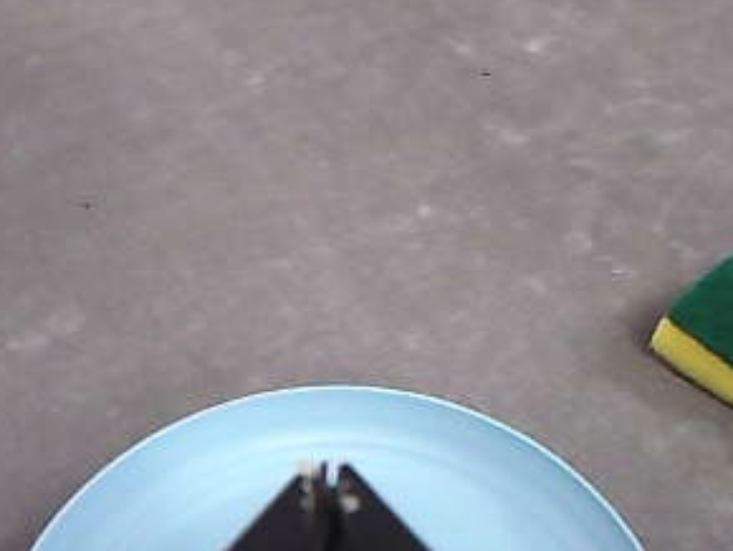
depth from camera for pixel (49, 147)
Roughly is fine.

57 centimetres

Camera distance of pixel (59, 362)? Roughly is fine.

46 centimetres

If I'm looking through this camera, how far away is pixel (152, 6)? Roughly is fine.

68 centimetres

Does pixel (653, 18) lie farther from the camera than pixel (223, 137)? True or false?

true

Distance between pixel (175, 248) and pixel (152, 6) please
Roughly is fine.

23 centimetres

How far back from the lens is pixel (175, 248)? Roughly is fine.

51 centimetres

Pixel (509, 117) is how far from the camera? Roughly is fine.

60 centimetres

